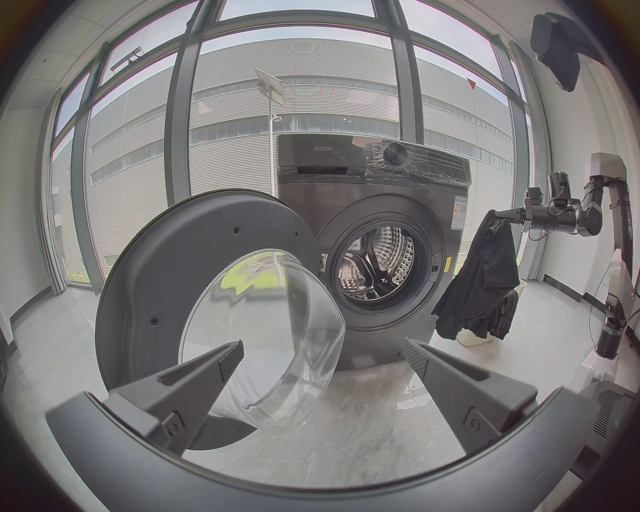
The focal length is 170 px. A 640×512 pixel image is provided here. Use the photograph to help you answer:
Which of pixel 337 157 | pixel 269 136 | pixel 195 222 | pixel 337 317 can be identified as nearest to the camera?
pixel 195 222

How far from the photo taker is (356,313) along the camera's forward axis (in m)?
0.547

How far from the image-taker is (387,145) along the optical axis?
37.6 centimetres

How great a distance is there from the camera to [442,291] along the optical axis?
0.550 m

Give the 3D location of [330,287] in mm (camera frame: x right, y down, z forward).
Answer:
(33, 94, 505)

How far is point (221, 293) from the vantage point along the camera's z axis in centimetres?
18.4

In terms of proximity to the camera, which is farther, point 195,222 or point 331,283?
point 331,283

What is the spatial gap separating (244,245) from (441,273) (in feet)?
2.007

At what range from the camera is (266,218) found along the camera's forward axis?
0.764 ft

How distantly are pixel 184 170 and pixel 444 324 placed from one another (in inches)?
59.39

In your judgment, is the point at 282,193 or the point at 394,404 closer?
the point at 282,193

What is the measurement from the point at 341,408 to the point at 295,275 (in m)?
0.574

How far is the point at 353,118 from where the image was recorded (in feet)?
2.926

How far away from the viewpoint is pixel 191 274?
0.148 m

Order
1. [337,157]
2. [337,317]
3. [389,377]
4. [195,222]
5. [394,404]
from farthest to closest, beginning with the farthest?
1. [389,377]
2. [394,404]
3. [337,157]
4. [337,317]
5. [195,222]

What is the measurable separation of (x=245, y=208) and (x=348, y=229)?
1.001ft

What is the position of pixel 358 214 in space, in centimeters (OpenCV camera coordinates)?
(10.1, -10.6, 44.0)

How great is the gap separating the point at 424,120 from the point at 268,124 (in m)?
1.038

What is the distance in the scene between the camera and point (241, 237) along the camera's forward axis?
0.201 metres

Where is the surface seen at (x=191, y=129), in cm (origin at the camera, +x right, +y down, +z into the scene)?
(-84.3, -83.4, 82.0)

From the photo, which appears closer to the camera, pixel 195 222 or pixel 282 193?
pixel 195 222

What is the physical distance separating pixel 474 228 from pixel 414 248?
1.297 meters

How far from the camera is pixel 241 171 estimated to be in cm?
96.0
